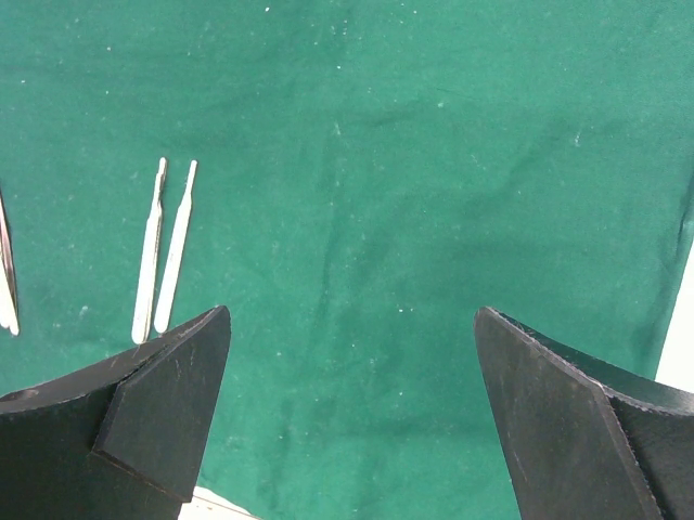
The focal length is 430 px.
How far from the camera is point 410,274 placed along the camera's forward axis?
0.808 feet

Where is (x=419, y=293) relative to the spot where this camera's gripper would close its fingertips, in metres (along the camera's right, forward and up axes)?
(0.038, 0.096, 0.003)

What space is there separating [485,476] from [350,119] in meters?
0.221

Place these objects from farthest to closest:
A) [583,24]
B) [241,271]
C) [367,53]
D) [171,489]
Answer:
[241,271] > [367,53] > [583,24] > [171,489]

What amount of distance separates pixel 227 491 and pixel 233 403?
69 millimetres

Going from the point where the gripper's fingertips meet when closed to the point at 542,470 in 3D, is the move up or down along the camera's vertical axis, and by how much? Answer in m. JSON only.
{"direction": "down", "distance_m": 0.029}

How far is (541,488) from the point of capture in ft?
0.318

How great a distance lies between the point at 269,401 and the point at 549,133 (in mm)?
233

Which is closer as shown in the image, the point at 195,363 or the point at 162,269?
the point at 195,363

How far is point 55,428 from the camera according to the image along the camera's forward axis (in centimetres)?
6.3

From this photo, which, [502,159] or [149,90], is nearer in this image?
[502,159]

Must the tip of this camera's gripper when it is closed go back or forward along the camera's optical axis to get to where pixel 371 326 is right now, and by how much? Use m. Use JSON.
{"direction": "forward", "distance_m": 0.108}

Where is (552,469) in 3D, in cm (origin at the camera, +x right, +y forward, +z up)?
(4.3, 9.2, -4.4)

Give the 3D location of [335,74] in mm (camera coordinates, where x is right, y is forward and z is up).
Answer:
(-12, 246, 111)

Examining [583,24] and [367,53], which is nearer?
[583,24]

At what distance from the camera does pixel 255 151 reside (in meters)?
0.267

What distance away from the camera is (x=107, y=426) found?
76 mm

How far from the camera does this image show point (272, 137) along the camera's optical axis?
26.2 centimetres

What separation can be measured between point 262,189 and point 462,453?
7.90 inches

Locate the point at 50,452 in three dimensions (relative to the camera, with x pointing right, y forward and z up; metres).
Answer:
(-0.045, 0.062, -0.027)

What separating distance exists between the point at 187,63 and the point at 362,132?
130 millimetres

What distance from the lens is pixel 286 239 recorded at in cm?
26.8

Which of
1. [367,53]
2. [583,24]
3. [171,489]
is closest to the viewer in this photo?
[171,489]

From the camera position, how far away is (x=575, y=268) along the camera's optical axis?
21.9 cm

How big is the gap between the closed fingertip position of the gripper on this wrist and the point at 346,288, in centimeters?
11.0

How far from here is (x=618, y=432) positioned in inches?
2.70

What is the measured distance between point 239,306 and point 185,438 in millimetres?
179
